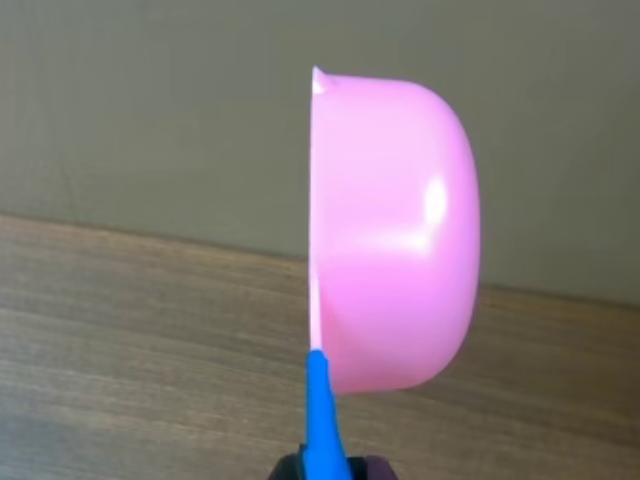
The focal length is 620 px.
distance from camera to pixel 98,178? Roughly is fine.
497 mm
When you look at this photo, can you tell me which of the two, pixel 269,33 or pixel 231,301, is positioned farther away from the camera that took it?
pixel 231,301
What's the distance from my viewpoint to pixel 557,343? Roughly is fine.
481 mm
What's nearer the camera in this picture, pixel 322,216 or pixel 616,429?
pixel 322,216
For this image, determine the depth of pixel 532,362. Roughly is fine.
467 mm
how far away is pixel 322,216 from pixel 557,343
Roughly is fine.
425 mm
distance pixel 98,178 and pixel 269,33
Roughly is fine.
194 mm
